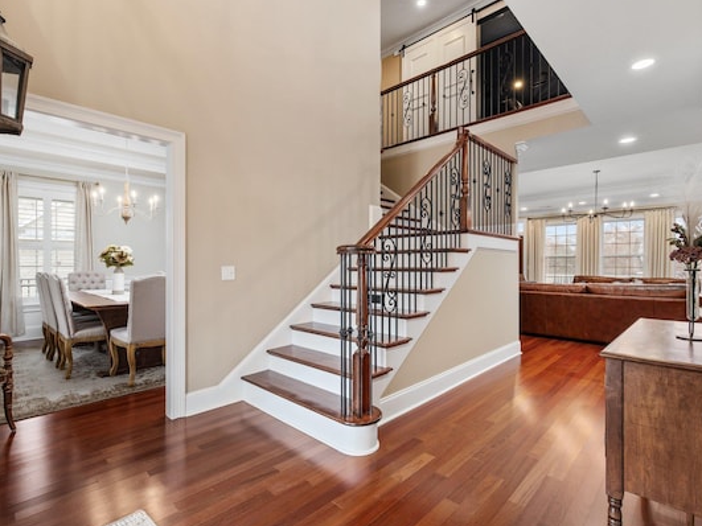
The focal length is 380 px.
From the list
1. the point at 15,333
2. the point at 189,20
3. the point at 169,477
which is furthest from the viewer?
the point at 15,333

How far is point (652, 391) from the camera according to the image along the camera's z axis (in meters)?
1.39

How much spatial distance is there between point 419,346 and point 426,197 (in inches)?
58.6

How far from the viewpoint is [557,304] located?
223 inches

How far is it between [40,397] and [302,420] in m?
2.46

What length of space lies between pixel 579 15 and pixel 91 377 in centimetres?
534

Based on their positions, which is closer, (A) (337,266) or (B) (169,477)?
(B) (169,477)

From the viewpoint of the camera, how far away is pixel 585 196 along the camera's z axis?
9772 millimetres

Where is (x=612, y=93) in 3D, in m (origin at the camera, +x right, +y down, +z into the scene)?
(2.60, -1.68, 3.71)

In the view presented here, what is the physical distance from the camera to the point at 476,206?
4847 millimetres

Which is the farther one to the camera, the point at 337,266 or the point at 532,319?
the point at 532,319

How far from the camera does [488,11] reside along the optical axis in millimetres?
6073

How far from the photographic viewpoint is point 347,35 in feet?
14.0

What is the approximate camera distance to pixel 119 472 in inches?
85.3

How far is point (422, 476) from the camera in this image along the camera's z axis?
6.85ft

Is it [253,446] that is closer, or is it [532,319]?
[253,446]

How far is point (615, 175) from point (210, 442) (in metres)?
9.18

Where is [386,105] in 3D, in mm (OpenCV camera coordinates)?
(690, -3012, 7204)

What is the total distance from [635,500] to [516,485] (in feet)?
1.90

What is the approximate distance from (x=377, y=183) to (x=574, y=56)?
2.27m

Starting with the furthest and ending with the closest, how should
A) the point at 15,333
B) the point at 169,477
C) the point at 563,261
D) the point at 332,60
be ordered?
the point at 563,261 > the point at 15,333 > the point at 332,60 > the point at 169,477

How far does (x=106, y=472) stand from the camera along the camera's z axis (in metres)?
2.17

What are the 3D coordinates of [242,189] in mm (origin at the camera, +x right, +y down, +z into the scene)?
(-945, -642, 3325)
